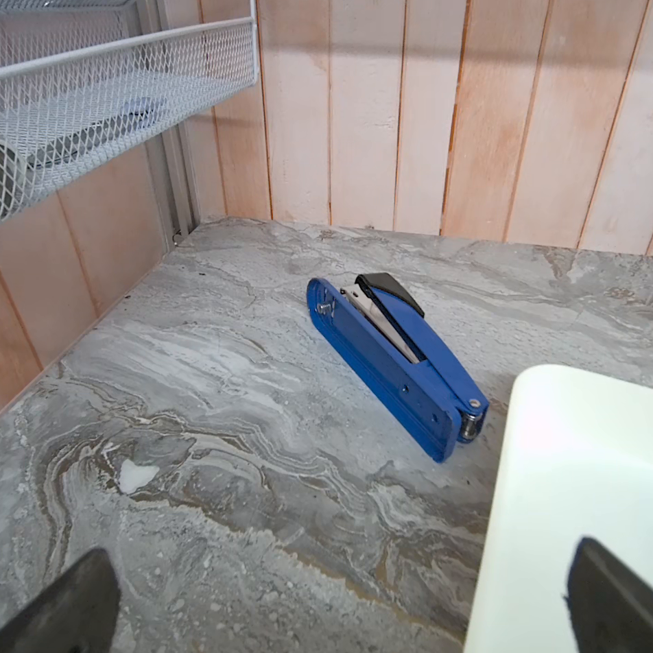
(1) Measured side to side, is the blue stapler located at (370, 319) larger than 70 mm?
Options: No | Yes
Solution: No
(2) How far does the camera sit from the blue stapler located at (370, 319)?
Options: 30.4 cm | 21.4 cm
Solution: 30.4 cm
